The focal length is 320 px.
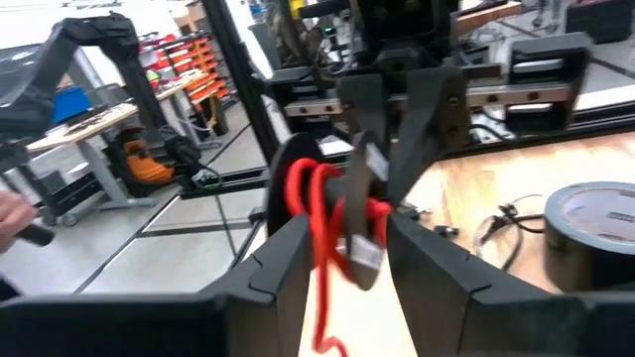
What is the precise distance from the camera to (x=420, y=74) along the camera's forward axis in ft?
0.566

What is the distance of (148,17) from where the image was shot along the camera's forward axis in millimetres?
4254

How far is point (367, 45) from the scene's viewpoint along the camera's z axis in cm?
20.4

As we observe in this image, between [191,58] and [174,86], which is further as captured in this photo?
[191,58]

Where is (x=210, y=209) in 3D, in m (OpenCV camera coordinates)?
(-0.810, 0.260, 2.458)

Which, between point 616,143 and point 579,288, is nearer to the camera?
point 579,288

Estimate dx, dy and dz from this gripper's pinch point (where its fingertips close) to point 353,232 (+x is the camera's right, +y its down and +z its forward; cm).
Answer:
(0.3, 0.2, 0.8)

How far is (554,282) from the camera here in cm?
32.0

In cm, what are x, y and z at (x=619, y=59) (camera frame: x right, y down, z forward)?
(251.2, -95.8, 264.5)

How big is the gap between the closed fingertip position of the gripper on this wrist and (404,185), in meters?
0.060

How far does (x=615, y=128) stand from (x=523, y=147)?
130 millimetres

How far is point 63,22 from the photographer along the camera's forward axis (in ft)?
1.751

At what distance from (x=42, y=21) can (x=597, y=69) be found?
19.023 ft

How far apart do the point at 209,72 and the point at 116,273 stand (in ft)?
8.891

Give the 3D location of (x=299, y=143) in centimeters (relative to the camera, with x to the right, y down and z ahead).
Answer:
(-0.8, -1.4, 14.1)

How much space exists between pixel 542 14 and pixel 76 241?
5924 millimetres

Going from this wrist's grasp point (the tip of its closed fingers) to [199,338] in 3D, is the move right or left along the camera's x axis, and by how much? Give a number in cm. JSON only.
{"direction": "left", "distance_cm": 2.3}

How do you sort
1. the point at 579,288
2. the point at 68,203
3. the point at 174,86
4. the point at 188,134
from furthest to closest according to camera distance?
1. the point at 188,134
2. the point at 174,86
3. the point at 68,203
4. the point at 579,288

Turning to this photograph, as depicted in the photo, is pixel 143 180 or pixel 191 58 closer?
pixel 143 180

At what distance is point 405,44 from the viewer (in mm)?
192

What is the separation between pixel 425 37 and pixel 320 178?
0.403 feet

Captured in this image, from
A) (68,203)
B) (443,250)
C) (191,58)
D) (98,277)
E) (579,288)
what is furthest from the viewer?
(191,58)

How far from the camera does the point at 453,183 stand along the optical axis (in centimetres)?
52.0

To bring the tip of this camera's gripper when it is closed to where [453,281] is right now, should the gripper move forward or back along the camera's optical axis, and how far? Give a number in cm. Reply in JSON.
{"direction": "back", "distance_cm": 4.6}

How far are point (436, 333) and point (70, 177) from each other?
4.066m

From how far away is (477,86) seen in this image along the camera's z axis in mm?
183

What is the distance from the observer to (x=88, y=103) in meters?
3.104
